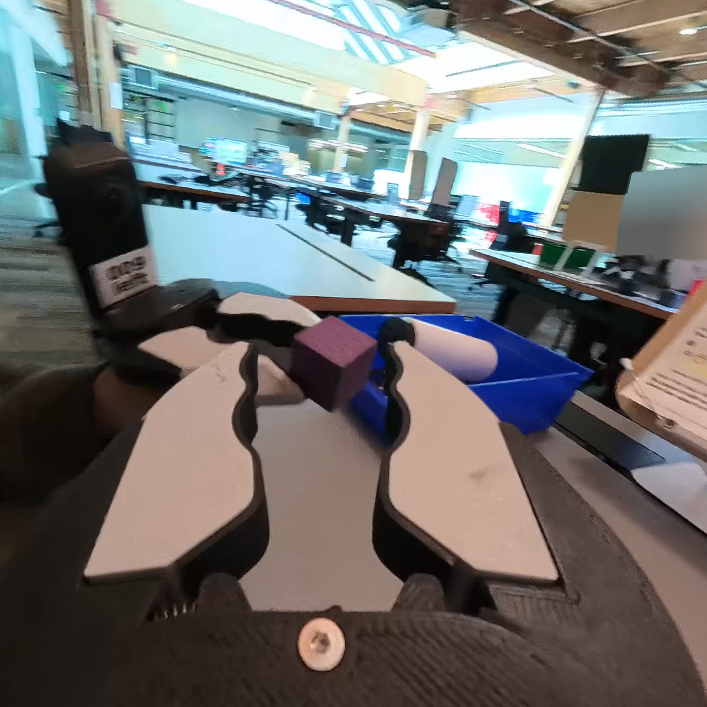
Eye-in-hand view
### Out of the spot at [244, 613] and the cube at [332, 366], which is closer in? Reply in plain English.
Going with the spot at [244, 613].

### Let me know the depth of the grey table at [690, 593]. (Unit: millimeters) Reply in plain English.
Depth: 370mm.

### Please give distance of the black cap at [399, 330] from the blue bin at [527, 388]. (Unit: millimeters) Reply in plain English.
roughly 176mm

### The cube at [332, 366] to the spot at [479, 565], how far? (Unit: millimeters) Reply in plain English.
That's roughly 92mm.

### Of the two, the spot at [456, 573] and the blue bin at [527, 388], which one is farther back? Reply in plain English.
The more distant is the blue bin at [527, 388].

